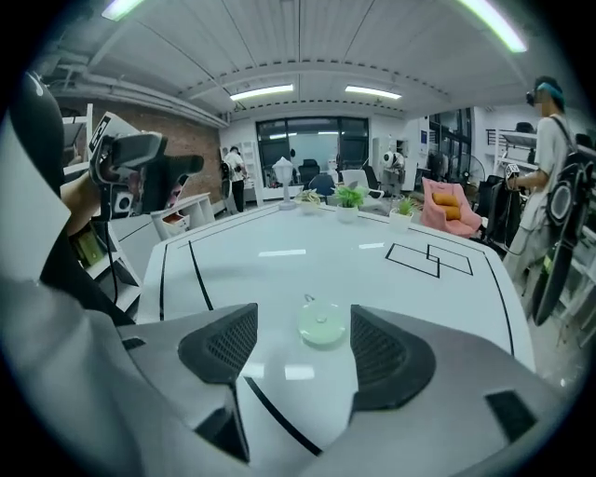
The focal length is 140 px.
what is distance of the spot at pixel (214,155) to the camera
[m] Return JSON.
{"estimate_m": 3.31}

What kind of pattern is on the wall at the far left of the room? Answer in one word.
Brick

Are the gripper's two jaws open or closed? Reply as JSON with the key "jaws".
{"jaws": "open"}

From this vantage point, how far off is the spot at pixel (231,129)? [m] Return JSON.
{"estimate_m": 3.36}

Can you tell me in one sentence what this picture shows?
A gripper's two jaws reach over a white table with a round pale green object on it, in a workshop-like room with potted plants, chairs and a few people.

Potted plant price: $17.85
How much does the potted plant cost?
The potted plant costs $17.85.

